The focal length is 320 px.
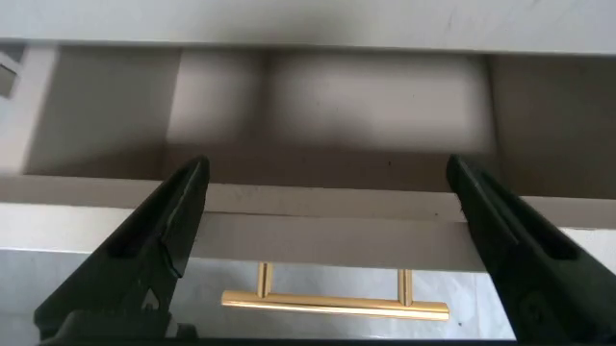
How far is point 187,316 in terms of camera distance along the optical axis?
2.027ft

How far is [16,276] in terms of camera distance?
2.116 ft

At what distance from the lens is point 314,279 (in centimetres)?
62.8

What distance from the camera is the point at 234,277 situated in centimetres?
63.3

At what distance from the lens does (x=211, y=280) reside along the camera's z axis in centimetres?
63.3

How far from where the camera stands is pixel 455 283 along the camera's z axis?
2.018 feet

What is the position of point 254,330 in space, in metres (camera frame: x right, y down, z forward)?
(-0.101, 0.309, 0.611)

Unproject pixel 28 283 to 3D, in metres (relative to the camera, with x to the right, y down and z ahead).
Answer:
(-0.569, 0.228, 0.641)

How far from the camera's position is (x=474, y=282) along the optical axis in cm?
61.5

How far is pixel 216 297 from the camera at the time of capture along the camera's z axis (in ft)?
2.055

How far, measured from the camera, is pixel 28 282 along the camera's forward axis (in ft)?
2.104
